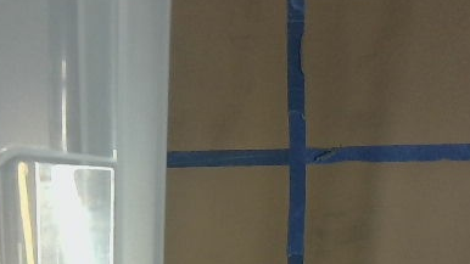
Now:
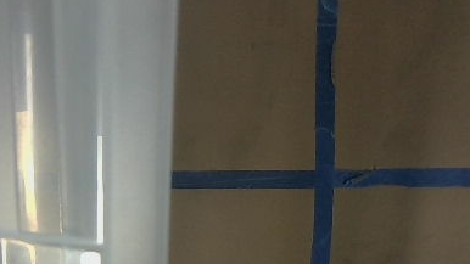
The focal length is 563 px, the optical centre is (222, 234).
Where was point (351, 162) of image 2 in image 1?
[320, 140]
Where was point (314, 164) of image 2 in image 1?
[288, 143]
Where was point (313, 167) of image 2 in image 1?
[287, 145]
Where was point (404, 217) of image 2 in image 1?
[368, 189]
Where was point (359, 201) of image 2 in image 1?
[328, 176]
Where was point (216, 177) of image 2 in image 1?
[201, 156]
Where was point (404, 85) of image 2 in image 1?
[364, 73]
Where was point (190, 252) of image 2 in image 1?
[180, 225]
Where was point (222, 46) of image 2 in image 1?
[205, 41]
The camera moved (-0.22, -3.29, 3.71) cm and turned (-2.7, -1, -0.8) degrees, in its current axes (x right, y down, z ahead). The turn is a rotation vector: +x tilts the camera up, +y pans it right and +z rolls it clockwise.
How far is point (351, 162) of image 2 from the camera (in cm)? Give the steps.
Same point in image 1: (320, 140)
Lens distortion: small
Without the rotation = (320, 140) rotated by (2.7, 1, 0.8) degrees = (333, 114)
Parallax in y = 114 − 162 = -48 px
Pixels from centre = 114 − 234 = -120 px
Depth = (focal length × move down − pixels from centre × move ahead) ÷ parallax = (563 × (-3.29) − (-120) × 3.71) ÷ (-48) = (-1852.27 − (-445.2)) ÷ (-48) = -1407.07 ÷ (-48) = 29.3 cm
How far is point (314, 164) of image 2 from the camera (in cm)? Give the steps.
Same point in image 1: (288, 143)
Lens distortion: small
Without the rotation = (288, 143) rotated by (2.7, 1, 0.8) degrees = (300, 116)
Parallax in y = 116 − 164 = -48 px
Pixels from centre = 116 − 234 = -118 px
Depth = (focal length × move down − pixels from centre × move ahead) ÷ parallax = (563 × (-3.29) − (-118) × 3.71) ÷ (-48) = (-1852.27 − (-437.78)) ÷ (-48) = -1414.49 ÷ (-48) = 29.5 cm
